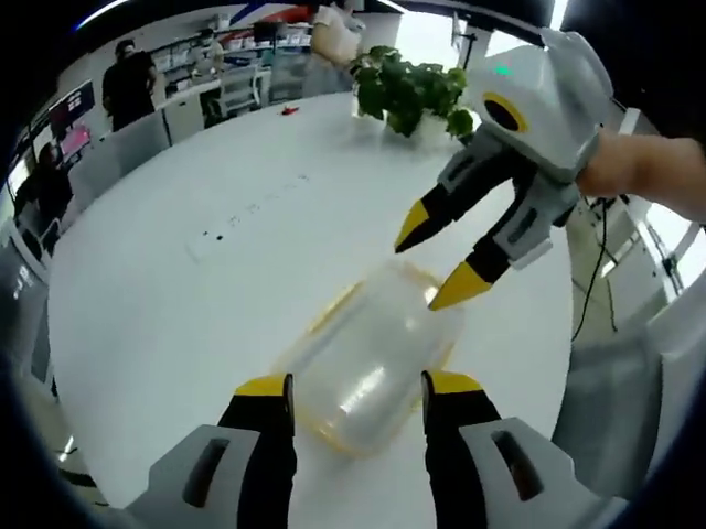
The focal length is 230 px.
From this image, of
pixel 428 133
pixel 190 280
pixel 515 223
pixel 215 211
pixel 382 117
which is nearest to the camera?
pixel 515 223

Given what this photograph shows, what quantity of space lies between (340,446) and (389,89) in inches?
26.50

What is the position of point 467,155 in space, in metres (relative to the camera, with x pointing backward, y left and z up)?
(-0.145, -0.080, 0.081)

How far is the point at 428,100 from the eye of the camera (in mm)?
460

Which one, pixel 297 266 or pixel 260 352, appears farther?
pixel 297 266

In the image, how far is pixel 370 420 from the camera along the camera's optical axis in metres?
0.20

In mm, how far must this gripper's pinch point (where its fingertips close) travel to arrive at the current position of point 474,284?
86

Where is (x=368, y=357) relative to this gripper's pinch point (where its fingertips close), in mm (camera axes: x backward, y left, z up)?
(-120, -14, -51)

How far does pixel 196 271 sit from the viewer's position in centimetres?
27.9

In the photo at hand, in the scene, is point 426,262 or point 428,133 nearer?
point 426,262

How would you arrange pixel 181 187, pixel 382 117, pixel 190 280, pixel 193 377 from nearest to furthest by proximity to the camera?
pixel 193 377 < pixel 190 280 < pixel 181 187 < pixel 382 117

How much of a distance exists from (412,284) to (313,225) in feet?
0.57

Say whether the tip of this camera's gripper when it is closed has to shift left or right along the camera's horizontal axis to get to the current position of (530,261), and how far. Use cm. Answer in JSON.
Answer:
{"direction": "right", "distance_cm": 10.8}

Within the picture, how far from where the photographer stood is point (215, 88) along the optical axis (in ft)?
5.13

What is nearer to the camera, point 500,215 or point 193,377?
point 193,377

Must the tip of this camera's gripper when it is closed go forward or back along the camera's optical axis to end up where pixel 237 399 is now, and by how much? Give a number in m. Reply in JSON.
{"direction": "back", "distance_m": 0.052}

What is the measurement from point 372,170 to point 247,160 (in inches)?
11.60

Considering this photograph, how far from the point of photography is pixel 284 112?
69.8 cm

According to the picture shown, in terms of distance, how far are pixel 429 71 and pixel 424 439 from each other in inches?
28.97

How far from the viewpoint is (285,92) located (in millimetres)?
1707

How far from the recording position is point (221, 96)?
65.84 inches

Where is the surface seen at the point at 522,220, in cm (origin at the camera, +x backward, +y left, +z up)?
(-11.4, -9.8, 2.7)

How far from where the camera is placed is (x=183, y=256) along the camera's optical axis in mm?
291

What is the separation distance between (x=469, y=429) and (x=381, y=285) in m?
0.25

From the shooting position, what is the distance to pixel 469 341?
26.5 centimetres

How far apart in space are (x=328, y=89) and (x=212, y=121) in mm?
1656

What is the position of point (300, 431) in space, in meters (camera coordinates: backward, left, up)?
(-0.186, 0.058, -0.166)
